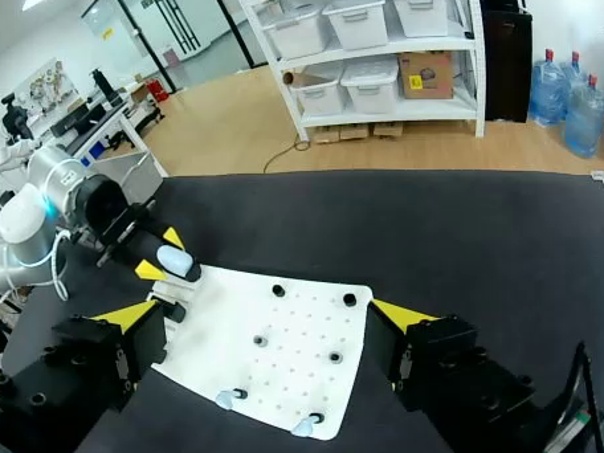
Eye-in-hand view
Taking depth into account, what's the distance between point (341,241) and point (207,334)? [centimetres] They're about 19.1 centimetres apart.
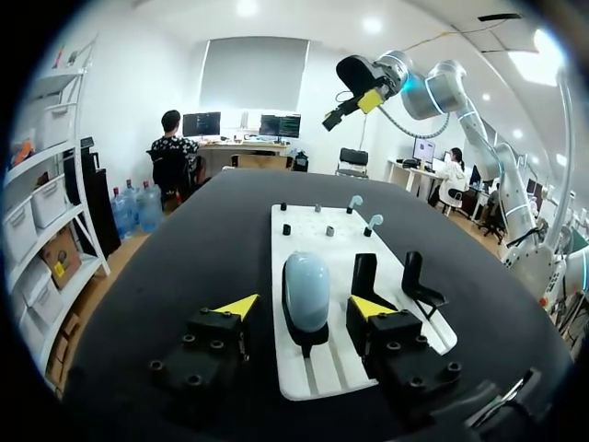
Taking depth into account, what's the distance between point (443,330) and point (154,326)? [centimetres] They're about 25.5 centimetres apart.
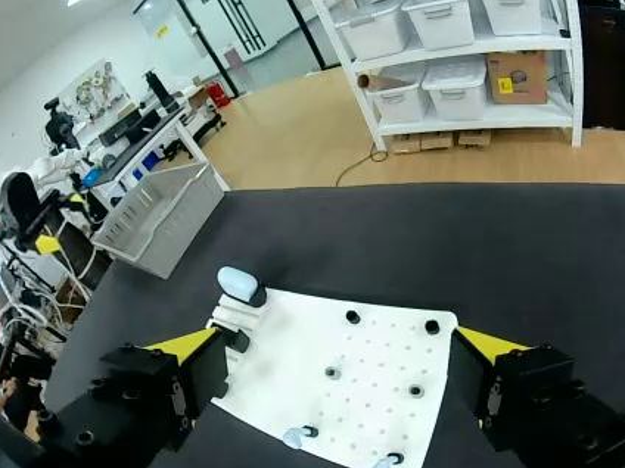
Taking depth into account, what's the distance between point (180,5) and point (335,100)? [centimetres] They're about 304.9 centimetres apart.
